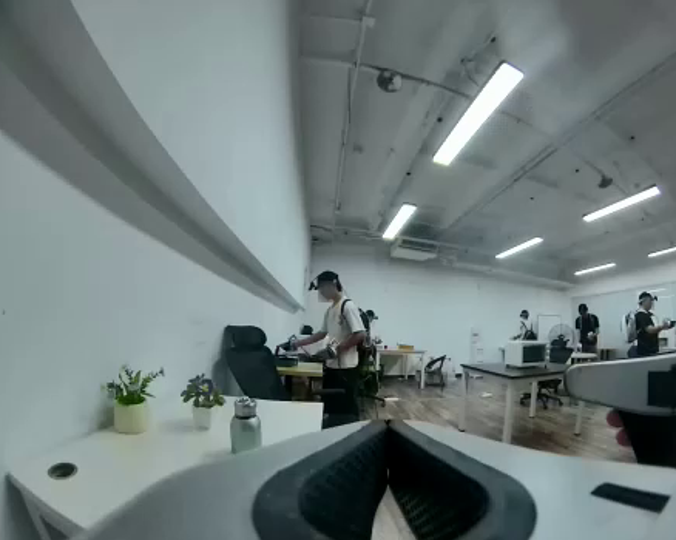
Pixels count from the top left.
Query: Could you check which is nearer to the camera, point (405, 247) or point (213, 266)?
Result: point (213, 266)
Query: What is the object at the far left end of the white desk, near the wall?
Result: A potted green plant
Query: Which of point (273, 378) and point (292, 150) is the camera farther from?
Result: point (292, 150)
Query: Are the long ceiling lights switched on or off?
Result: Switched on
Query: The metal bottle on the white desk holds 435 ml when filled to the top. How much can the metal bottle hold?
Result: The metal bottle can hold 435 ml.
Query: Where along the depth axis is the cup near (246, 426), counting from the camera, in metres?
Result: 0.4 m
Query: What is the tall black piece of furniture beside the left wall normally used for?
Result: Sitting on
